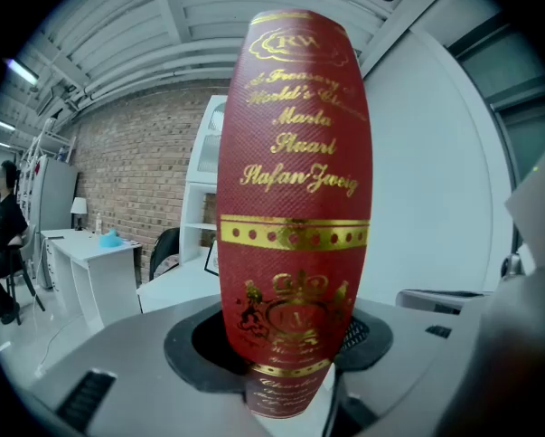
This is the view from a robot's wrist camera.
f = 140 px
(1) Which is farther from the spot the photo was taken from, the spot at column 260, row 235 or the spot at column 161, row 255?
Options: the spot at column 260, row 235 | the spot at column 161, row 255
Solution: the spot at column 161, row 255
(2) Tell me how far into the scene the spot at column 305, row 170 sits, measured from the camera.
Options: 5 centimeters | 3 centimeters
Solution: 5 centimeters
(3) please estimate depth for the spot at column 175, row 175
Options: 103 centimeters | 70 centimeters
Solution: 103 centimeters
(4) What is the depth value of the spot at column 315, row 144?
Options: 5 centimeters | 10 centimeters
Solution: 5 centimeters
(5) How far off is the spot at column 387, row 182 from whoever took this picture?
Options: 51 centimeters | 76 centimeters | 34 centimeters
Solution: 76 centimeters
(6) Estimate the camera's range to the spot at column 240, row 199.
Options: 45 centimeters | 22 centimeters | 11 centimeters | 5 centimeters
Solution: 5 centimeters
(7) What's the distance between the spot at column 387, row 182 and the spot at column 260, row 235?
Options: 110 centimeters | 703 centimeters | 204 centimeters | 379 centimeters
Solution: 110 centimeters
